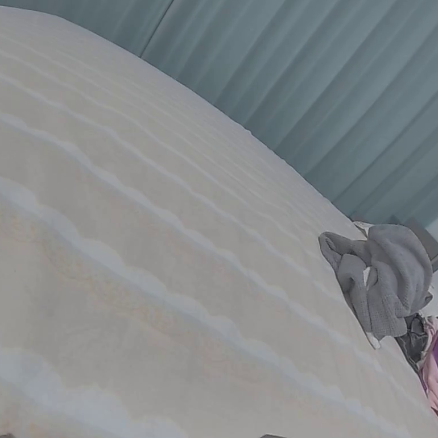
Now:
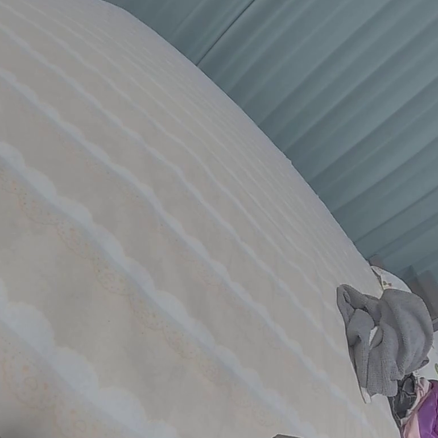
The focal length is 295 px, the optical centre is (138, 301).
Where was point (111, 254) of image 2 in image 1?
[20, 205]
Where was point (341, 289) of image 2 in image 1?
[322, 237]
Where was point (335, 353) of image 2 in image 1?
[328, 298]
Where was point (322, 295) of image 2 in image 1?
[302, 243]
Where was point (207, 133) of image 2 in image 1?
[149, 103]
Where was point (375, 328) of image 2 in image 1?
[367, 268]
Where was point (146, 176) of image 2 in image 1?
[70, 136]
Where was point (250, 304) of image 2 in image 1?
[211, 249]
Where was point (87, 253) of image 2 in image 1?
out of view
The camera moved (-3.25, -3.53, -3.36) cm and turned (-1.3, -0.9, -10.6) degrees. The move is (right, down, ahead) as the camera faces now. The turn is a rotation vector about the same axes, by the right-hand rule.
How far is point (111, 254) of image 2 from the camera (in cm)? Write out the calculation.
Same point in image 1: (20, 205)
Lens distortion: too large to triangulate
Depth by eye ≈ 17.8 cm
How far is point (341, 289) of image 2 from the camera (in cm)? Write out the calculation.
Same point in image 1: (322, 237)
Lens distortion: too large to triangulate
Depth by eye ≈ 45.9 cm
